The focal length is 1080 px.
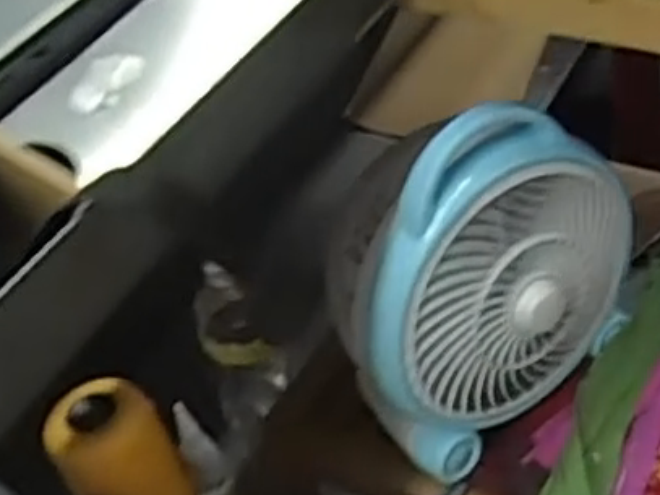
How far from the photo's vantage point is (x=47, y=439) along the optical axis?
2.423ft

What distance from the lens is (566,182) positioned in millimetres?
688

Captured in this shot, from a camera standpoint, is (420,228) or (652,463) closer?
(420,228)

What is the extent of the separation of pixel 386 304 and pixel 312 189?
2.329 feet

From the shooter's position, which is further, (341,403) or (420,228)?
(341,403)

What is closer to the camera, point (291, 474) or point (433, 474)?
point (433, 474)

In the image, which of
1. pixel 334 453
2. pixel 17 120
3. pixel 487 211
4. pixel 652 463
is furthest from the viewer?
pixel 334 453

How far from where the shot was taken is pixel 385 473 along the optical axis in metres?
0.790

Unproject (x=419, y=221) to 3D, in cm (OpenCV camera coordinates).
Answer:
(5.3, -1.5, 63.3)

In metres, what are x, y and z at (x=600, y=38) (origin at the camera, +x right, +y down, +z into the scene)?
(0.142, -0.110, 0.552)

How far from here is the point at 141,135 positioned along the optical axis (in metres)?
0.604

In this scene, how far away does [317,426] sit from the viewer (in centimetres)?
84.0

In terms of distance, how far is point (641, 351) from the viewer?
79.4 cm

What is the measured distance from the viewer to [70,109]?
1.984 feet

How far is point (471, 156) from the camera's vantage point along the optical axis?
63.7 centimetres

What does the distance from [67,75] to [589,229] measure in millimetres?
343

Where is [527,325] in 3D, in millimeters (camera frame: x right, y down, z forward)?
(129, 51, 694)

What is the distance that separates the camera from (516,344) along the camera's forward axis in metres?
0.706

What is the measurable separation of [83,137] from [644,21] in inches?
11.85

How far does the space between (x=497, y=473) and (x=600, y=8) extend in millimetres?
343

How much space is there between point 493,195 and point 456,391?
141 millimetres

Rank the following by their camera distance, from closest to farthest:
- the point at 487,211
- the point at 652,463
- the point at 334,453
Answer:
1. the point at 487,211
2. the point at 652,463
3. the point at 334,453

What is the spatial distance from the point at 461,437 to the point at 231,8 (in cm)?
32.2
